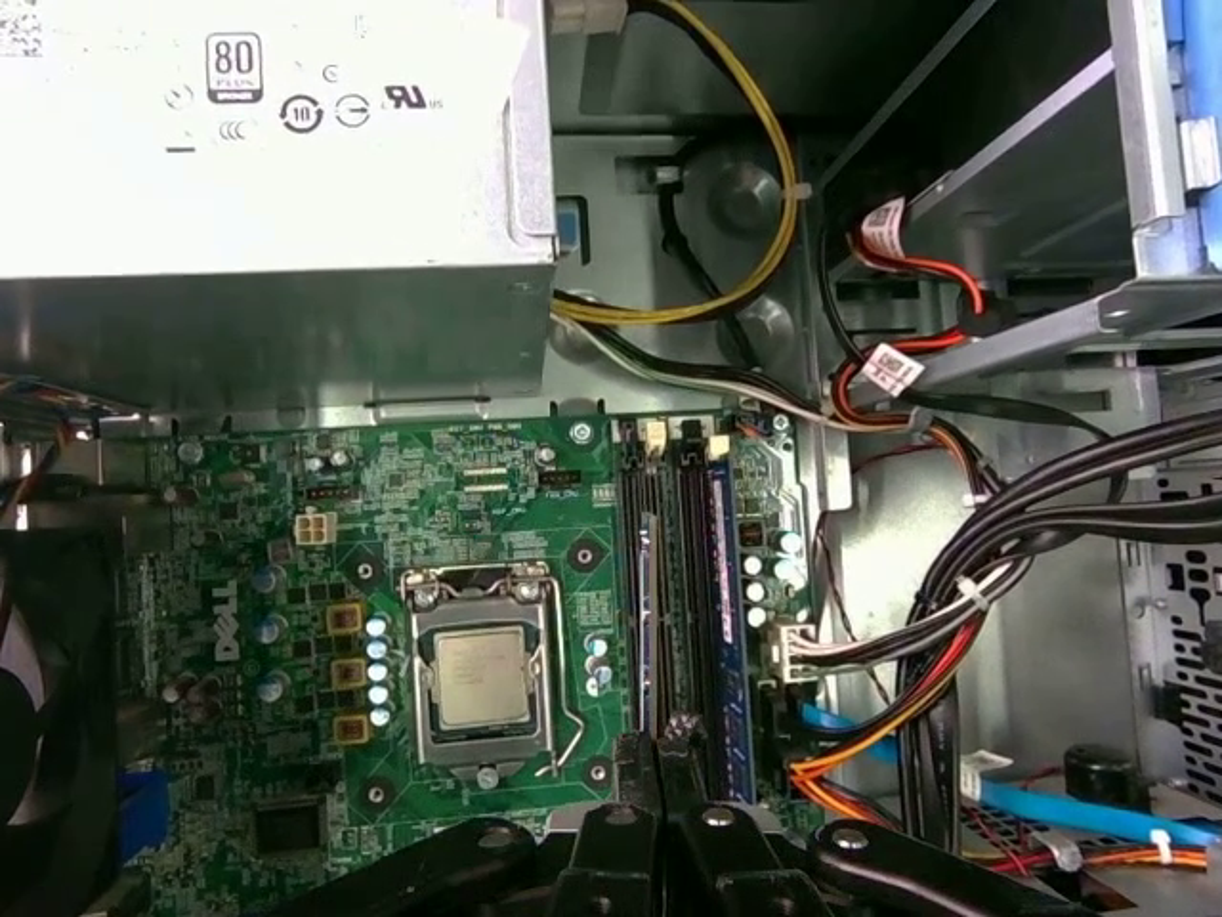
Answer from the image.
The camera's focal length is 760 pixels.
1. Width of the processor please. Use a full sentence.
The processor is approximately 3.1 cm in width.
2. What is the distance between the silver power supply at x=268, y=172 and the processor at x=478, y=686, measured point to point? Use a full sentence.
distance from the silver power supply to the processor is roughly 17.9 cm
